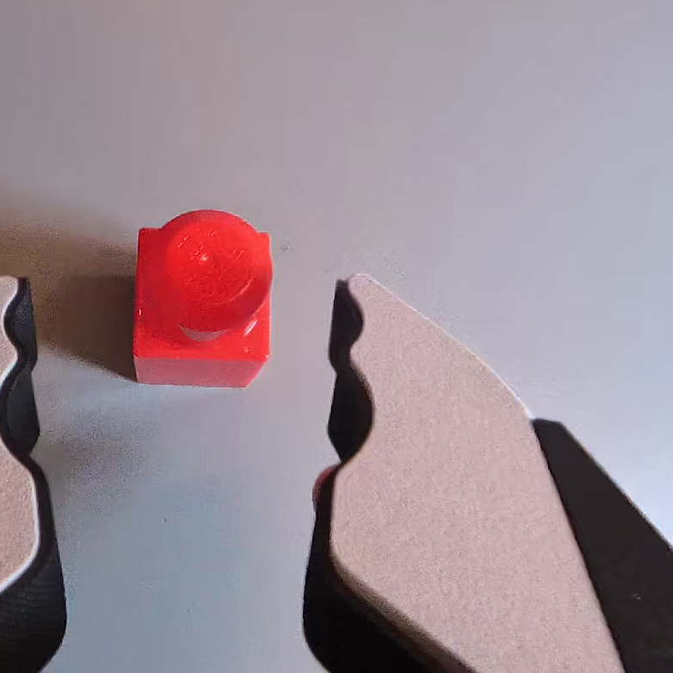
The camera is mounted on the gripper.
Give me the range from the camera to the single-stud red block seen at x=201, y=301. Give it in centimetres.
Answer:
About 13.5 cm.
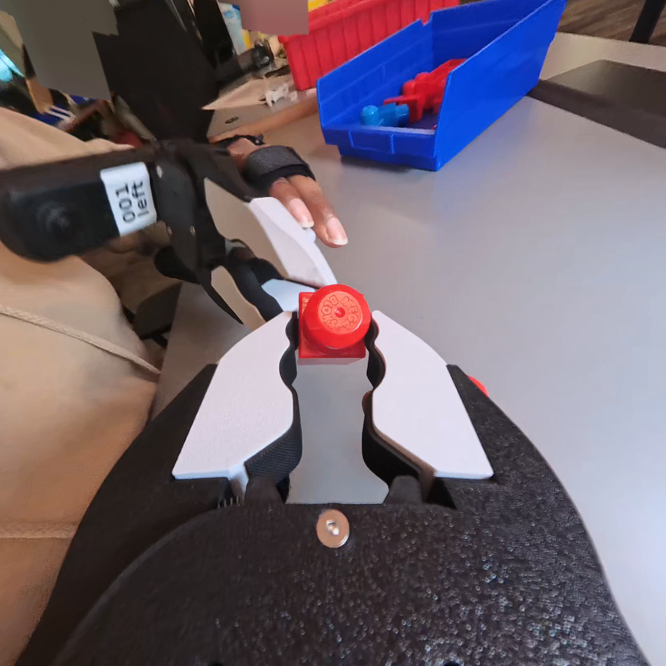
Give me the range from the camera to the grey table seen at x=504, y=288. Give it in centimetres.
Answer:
About 23.8 cm.
